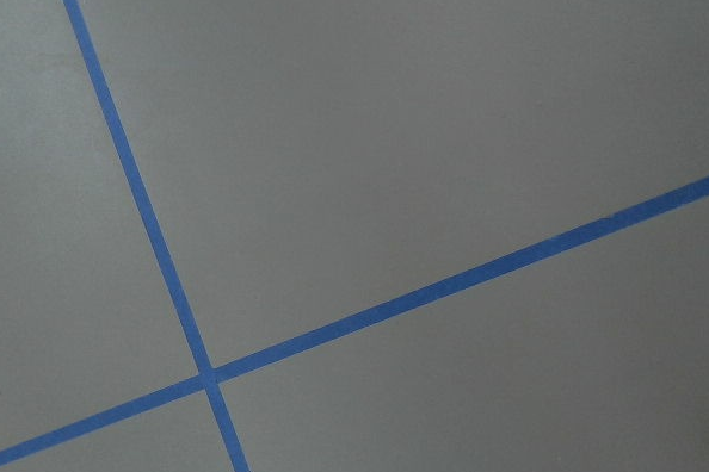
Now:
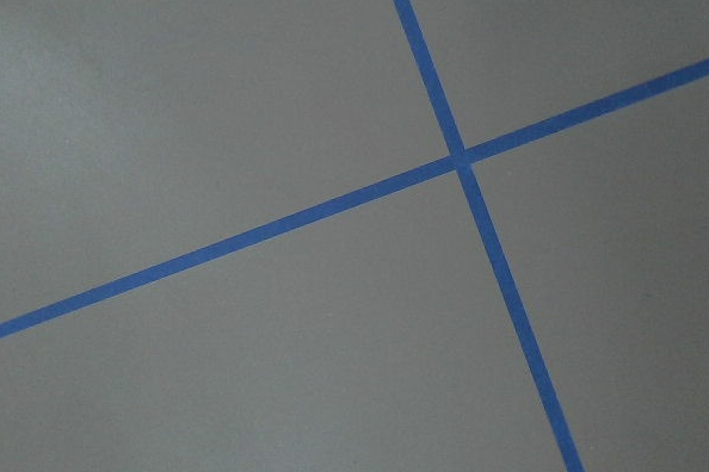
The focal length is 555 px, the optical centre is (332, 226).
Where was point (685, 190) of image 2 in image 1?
[423, 416]
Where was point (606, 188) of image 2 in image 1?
[346, 413]
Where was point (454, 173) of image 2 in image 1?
[202, 393]
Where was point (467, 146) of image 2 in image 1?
[215, 365]
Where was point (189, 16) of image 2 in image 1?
out of view
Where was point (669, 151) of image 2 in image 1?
[404, 377]
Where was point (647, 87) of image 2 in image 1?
[380, 311]
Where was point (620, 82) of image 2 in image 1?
[354, 306]
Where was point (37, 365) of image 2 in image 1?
out of view
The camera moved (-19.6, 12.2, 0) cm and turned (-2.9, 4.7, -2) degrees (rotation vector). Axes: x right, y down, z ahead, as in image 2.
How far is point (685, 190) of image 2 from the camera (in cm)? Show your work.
Same point in image 1: (423, 416)
Lens distortion: small
Corrected for the turn = (423, 416) rotated by (2.9, -4.7, 2) degrees = (370, 386)
Parallax in x = 370 - 685 = -315 px
Pixels from centre = 370 - 332 = 38 px
Depth = (focal length × move right - pixels from centre × move ahead) / parallax = (555 × (-19.6) - 38 × 0) / (-315) = (-10878 - 0) / (-315) = -10878 / (-315) = 34.5 cm
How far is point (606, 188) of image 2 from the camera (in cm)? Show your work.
Same point in image 1: (346, 413)
Lens distortion: small
Corrected for the turn = (346, 413) rotated by (2.9, -4.7, 2) degrees = (295, 382)
Parallax in x = 295 - 606 = -311 px
Pixels from centre = 295 - 332 = -37 px
Depth = (focal length × move right - pixels from centre × move ahead) / parallax = (555 × (-19.6) - (-37) × 0) / (-311) = (-10878 - 0) / (-311) = -10878 / (-311) = 35.0 cm
